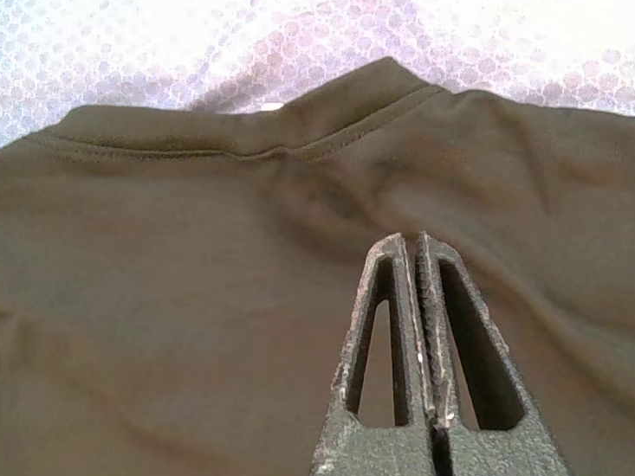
**Is the point at (337, 189) in excess of 0.5 m from the lens?
a) No
b) Yes**
a)

**What's the distance to the point at (197, 409) from the camera position?
a) 0.246 m
b) 0.163 m**
a)

**What depth does the camera see the point at (81, 95) at?
a) 0.124 m
b) 0.189 m
c) 0.290 m
d) 0.443 m**
c)

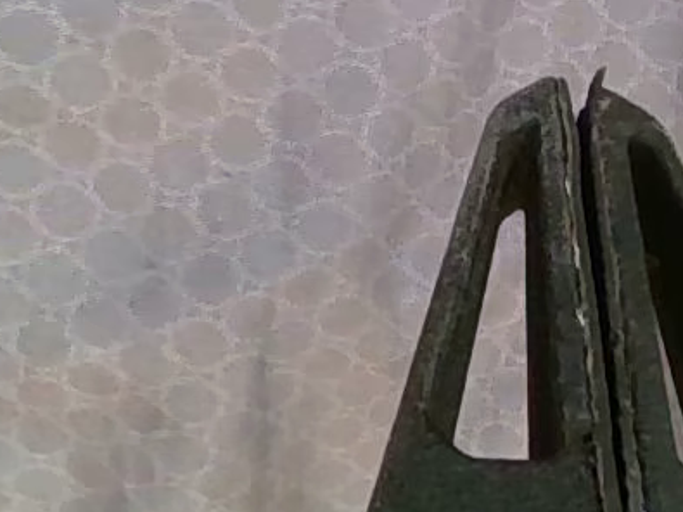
**Is the point at (393, 59) in excess of 0.1 m from the lens?
a) Yes
b) No**
a)

**What's the distance to the point at (82, 255) from the camera position?
a) 0.073 m
b) 0.305 m
c) 0.149 m
d) 0.036 m**
c)

**What depth does the camera see the point at (37, 409) at?
a) 1.471 m
b) 0.159 m
c) 0.701 m
d) 0.334 m**
b)

